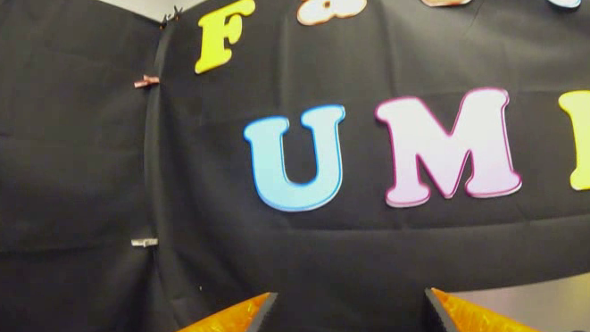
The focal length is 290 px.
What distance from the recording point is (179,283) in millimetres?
555

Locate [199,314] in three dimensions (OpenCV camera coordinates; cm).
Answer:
(-22.4, 35.9, 53.4)

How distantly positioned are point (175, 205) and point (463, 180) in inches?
21.16

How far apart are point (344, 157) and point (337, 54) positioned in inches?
8.01

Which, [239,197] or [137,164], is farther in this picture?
[137,164]

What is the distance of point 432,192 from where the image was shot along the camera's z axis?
14.68 inches

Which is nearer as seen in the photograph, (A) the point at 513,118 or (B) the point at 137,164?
(A) the point at 513,118

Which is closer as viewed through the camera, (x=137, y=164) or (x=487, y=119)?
(x=487, y=119)

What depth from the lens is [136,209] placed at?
0.65 meters

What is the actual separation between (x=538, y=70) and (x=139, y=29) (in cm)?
95.6

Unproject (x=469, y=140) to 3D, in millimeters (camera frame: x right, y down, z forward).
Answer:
(242, -43, 358)

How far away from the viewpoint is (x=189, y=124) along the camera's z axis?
1.910ft

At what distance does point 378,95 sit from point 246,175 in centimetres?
26.7

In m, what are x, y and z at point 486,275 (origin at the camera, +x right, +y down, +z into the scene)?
(0.263, 0.180, 0.320)

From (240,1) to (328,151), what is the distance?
0.47 m

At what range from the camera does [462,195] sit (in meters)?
0.35

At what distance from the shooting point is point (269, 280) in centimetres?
46.1

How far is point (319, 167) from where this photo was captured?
17.63 inches

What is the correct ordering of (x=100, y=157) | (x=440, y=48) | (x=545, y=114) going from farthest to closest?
(x=100, y=157) → (x=440, y=48) → (x=545, y=114)

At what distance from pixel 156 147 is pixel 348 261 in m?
0.50

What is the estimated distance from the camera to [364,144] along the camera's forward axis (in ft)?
1.39

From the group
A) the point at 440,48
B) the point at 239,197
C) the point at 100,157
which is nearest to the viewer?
the point at 440,48

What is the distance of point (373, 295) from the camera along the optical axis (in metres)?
0.39
